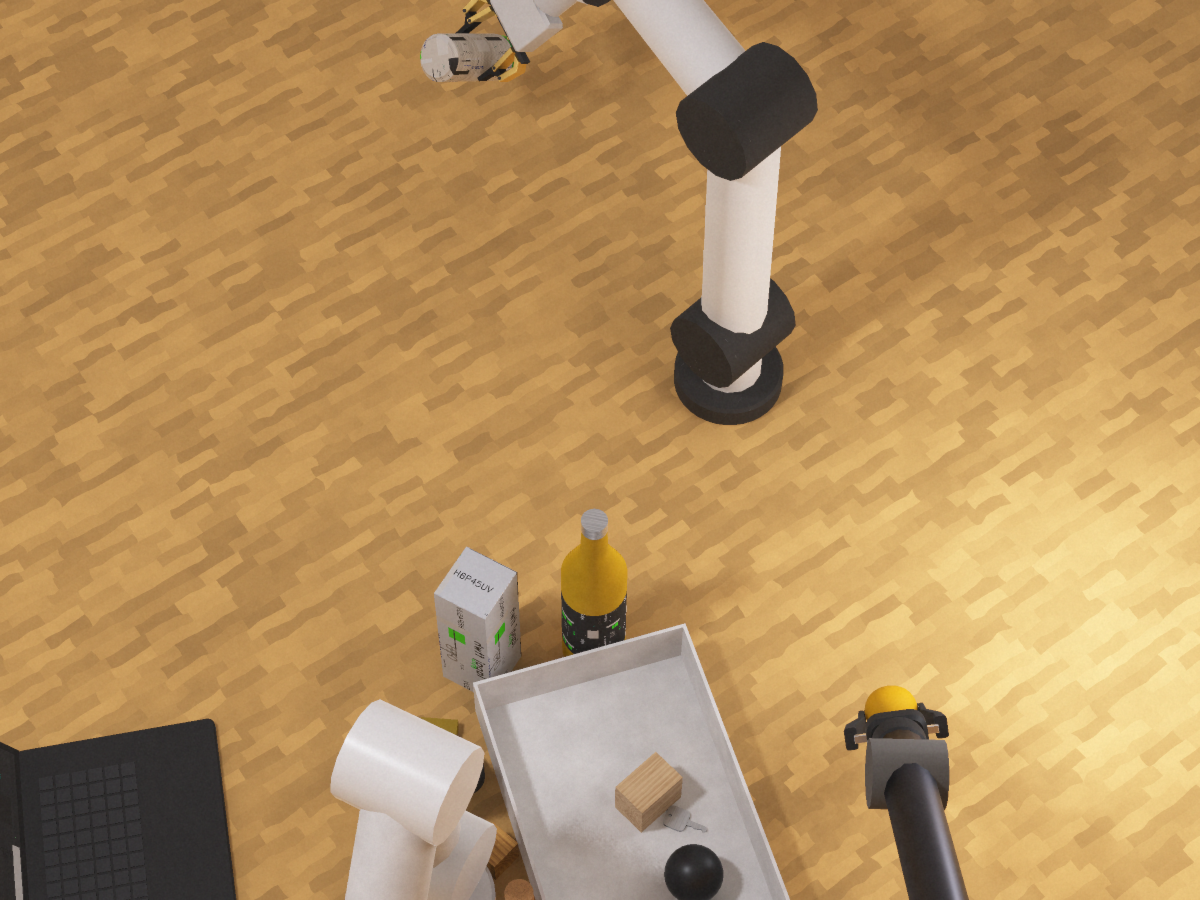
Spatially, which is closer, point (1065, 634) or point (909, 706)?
point (909, 706)

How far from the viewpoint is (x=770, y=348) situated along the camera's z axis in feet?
9.53

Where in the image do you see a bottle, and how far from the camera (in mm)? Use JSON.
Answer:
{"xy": [593, 589], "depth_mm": 2619}

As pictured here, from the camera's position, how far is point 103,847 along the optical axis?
265.1 centimetres

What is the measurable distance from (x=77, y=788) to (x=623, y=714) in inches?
25.21

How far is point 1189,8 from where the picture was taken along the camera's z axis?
11.038 feet

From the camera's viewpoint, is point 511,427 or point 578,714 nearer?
point 578,714

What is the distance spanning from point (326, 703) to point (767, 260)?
0.74m

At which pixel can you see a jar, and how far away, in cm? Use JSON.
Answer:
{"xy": [461, 56], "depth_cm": 291.7}

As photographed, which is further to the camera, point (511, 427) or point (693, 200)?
point (693, 200)

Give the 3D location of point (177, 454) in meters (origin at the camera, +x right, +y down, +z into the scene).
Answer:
(-0.536, 0.006, 2.949)

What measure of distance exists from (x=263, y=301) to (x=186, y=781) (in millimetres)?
695

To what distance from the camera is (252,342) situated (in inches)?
119.74

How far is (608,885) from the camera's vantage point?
2.64m

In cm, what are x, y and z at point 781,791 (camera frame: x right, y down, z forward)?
(21.1, 39.8, 270.6)

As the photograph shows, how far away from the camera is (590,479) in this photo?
2.93m

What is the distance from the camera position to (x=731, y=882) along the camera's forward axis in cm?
264.3

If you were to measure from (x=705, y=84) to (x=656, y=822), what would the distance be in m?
0.84

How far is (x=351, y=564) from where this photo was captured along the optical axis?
286.5 centimetres
